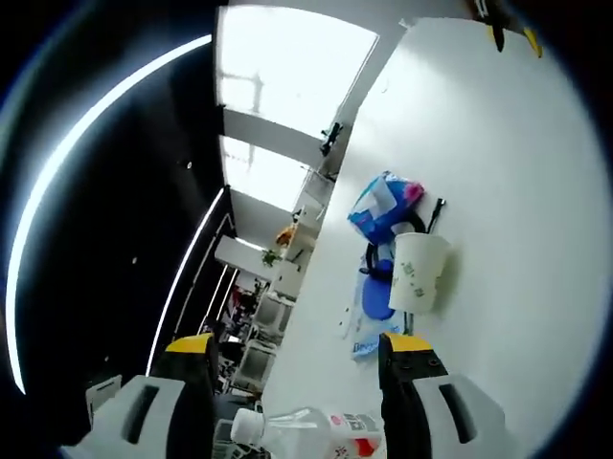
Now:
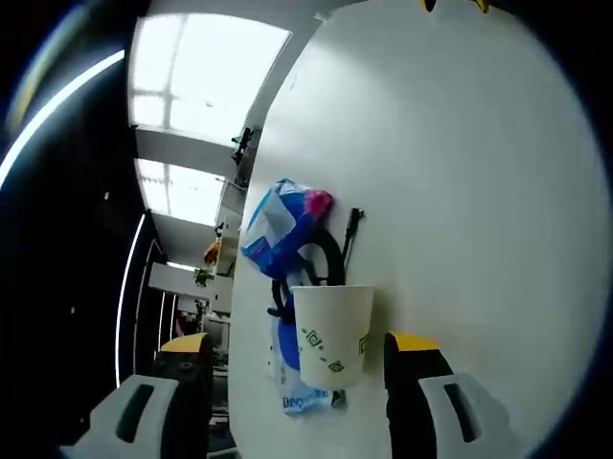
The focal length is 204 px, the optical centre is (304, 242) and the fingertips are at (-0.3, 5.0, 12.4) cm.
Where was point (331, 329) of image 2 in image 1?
[421, 264]
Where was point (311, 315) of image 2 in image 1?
[410, 253]
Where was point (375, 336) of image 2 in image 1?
[443, 286]
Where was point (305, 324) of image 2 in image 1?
[404, 259]
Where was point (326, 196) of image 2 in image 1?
[419, 187]
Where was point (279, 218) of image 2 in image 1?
[384, 198]
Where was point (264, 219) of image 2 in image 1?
[372, 197]
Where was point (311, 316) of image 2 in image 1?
[410, 254]
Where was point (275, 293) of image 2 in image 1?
[368, 257]
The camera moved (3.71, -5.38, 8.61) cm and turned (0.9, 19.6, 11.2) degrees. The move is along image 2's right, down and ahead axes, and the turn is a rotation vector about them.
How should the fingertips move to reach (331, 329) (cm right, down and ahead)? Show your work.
Same point in image 1: (421, 264)
Lens distortion: too large to triangulate
Estimated depth ~ 13.3 cm
Right of the camera ~ 1.9 cm
Down from the camera ~ 6.2 cm
Offset = (right, down, depth) - fingertips = (1.9, 6.2, 13.3) - (-0.3, 5.0, 12.4) = (2.2, 1.2, 0.9) cm
If I closed now, would that point be between the fingertips? maybe
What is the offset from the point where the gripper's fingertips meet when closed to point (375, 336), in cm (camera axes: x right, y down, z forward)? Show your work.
Same point in image 1: (443, 286)
Lens distortion: too large to triangulate
Estimated depth ~ 16.1 cm
Right of the camera ~ 6.4 cm
Down from the camera ~ 8.5 cm
Offset = (right, down, depth) - fingertips = (6.4, 8.5, 16.1) - (-0.3, 5.0, 12.4) = (6.7, 3.5, 3.7) cm
If I closed now, would that point be between the fingertips? no
